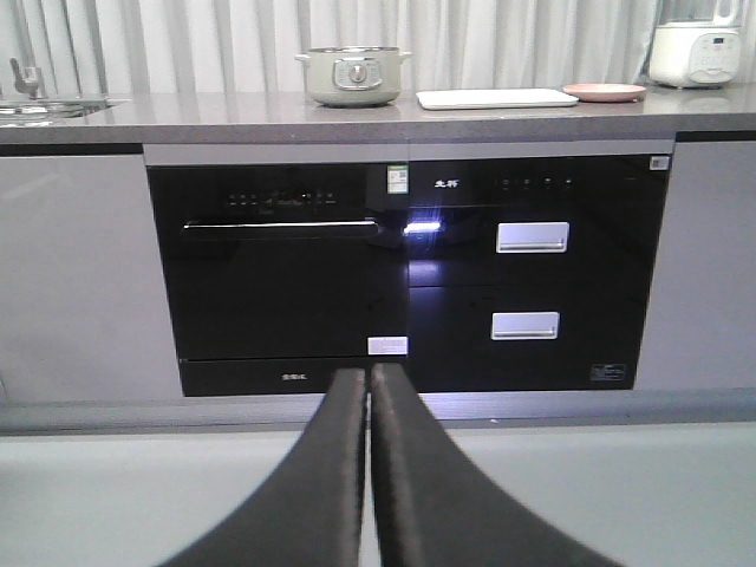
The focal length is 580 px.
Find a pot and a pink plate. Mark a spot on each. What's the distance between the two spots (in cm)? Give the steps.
Pot: pixel (345, 76), depth ≈ 142.0 cm
Pink plate: pixel (586, 91), depth ≈ 151.0 cm
Offset across the image ≈ 61.7 cm
Depth offset = 151.0 − 142.0 = 9.0 cm
Total distance = √(offset across the image² + depth offset²) = √(61.7² + 9.0²) = 62.4 cm
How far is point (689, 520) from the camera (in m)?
1.28
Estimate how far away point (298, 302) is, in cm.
143.8
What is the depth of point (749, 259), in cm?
140.7
